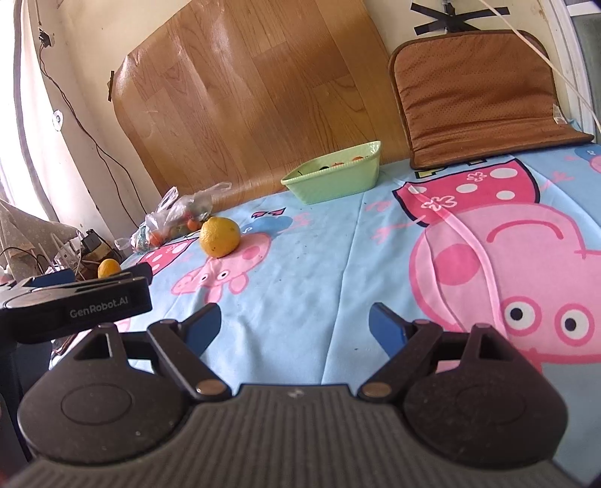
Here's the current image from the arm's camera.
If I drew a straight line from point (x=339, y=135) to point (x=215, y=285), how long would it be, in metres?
My estimate is 0.415 metres.
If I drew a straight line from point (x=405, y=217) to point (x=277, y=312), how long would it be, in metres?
My estimate is 0.174 metres.
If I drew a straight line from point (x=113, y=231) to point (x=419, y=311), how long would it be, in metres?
My estimate is 0.931 metres.
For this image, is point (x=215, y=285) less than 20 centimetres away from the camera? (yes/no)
No
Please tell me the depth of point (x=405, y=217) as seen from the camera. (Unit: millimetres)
Point (x=405, y=217) sits about 296 millimetres away.
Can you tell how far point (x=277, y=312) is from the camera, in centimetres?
Looks like 25.1 centimetres.
